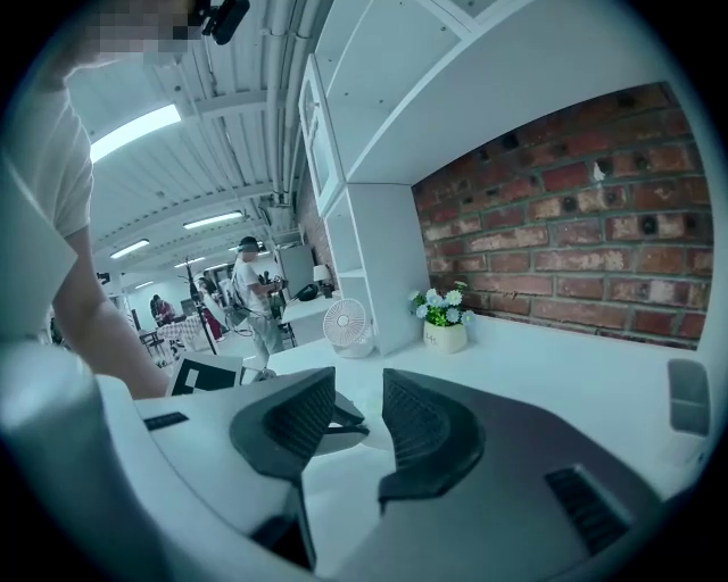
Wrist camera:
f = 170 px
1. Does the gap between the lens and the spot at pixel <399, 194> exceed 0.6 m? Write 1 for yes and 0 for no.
0
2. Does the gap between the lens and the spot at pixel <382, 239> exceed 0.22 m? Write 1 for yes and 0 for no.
1
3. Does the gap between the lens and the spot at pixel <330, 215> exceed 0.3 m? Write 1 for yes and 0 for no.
1
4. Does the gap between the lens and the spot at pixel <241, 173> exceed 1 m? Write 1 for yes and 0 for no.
1
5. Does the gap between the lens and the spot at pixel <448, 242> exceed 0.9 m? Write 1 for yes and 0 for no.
0
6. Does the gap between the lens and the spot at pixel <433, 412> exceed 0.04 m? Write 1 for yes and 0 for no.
1
